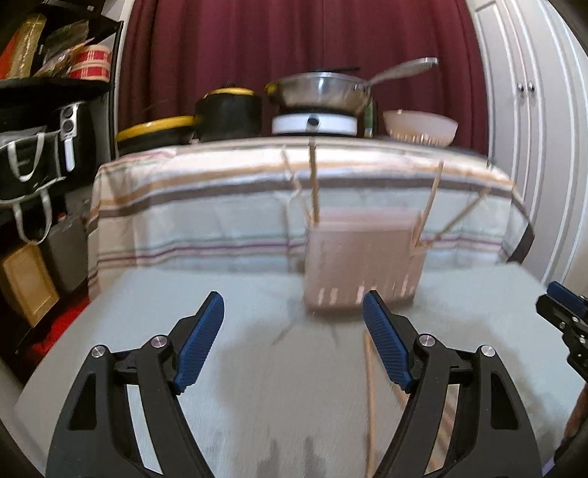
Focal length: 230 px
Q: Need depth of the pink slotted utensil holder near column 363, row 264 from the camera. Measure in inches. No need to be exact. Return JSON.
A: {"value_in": 12}
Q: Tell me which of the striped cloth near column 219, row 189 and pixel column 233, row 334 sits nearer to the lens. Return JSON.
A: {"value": "pixel column 233, row 334"}
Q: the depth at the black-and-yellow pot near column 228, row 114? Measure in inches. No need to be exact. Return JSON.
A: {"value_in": 23}
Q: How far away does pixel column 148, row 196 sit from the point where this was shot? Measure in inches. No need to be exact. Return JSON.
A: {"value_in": 19}
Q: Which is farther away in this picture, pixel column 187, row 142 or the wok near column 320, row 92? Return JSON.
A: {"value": "pixel column 187, row 142"}
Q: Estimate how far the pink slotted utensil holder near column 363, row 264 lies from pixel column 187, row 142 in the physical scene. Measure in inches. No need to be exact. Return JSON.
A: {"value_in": 27}
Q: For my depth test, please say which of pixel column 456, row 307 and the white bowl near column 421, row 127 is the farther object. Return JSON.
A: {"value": "white bowl near column 421, row 127"}
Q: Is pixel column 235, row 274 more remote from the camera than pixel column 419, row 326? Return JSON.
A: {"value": true}
